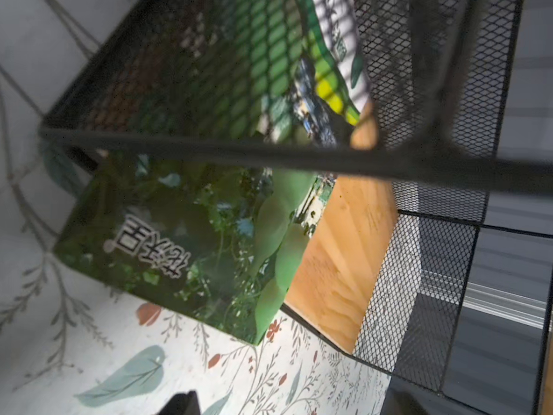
For the surface at [521, 298] and the surface at [308, 273], whose distance to the camera is larger?
Answer:
the surface at [521, 298]
Does the camera see the surface at [389, 409] at a greater distance than the surface at [310, 289]? Write 1 for yes and 0 for no.
Answer:
0
Is the surface at [58, 128] more distant from the camera than 190 mm? Write 1 for yes and 0 for no.
Answer:
0
distance camera the surface at [25, 338]
Answer:
about 89 mm
From the surface at [308, 273], how far is the surface at [389, 409]?
Answer:
about 109 mm
